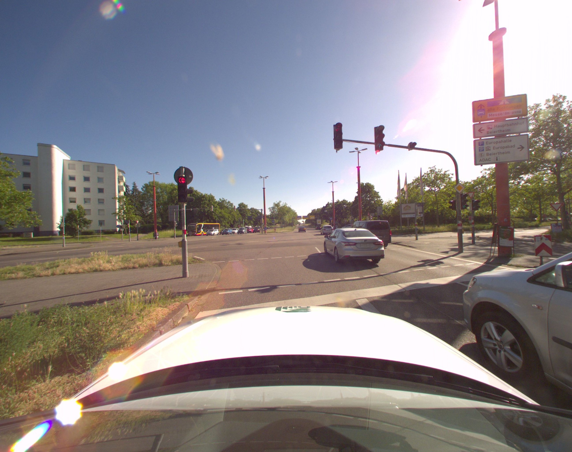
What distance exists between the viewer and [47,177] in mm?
47716

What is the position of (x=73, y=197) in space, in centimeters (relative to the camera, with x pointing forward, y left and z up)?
(5284, 5341, 658)

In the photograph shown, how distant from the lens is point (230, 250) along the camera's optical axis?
14141mm

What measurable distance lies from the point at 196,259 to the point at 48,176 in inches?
2503

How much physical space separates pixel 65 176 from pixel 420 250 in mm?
75128

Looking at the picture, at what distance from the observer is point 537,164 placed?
77.1 ft

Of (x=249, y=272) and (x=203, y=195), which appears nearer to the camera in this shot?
(x=249, y=272)

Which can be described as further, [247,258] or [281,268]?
[247,258]

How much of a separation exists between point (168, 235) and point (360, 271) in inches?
2167

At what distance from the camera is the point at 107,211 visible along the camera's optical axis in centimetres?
5609

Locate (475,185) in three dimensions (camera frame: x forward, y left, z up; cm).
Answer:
(4173, -3609, 746)

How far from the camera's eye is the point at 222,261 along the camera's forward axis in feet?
32.7

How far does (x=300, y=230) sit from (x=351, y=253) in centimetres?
4350

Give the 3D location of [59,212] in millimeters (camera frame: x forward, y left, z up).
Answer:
(49748, 53553, 2837)

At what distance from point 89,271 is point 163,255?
2.56 meters

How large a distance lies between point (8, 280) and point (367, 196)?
73.3m

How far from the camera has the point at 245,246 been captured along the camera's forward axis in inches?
666

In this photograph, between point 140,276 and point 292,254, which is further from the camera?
point 292,254

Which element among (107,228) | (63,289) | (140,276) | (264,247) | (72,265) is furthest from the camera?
(107,228)

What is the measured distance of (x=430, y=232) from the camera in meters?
31.9

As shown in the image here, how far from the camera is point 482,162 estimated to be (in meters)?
9.64

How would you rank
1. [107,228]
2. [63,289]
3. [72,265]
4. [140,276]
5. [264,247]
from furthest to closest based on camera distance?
[107,228] > [264,247] > [72,265] > [140,276] > [63,289]

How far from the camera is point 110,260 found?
32.8ft
